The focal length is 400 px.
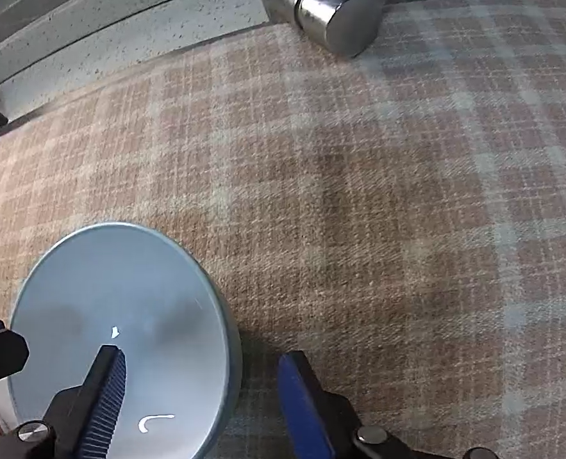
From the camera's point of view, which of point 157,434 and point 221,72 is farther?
point 221,72

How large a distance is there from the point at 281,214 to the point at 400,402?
10.7 centimetres

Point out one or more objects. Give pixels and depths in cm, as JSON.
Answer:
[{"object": "chrome tap", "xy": [329, 7], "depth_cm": 19.3}, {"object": "pink-and-cream checked cloth", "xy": [419, 212], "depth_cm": 18.6}]

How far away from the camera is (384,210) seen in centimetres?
19.0

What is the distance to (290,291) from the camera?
0.185 m

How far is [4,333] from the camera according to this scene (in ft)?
0.394

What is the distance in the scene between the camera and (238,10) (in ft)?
1.053

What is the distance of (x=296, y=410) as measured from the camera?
9.6 centimetres

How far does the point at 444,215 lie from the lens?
18.3 centimetres

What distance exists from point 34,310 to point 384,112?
0.674 feet

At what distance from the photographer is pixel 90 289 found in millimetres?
159

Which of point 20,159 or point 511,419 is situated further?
point 20,159

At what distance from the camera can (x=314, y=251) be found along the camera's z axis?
0.621 feet

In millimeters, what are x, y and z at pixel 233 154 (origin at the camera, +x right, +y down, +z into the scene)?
(-27, -42, 219)

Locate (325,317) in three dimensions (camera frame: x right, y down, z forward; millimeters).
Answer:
(20, 40, 177)

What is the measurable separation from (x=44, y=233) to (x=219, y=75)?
6.28 inches

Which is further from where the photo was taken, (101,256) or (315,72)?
(315,72)

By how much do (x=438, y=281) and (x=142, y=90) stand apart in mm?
230
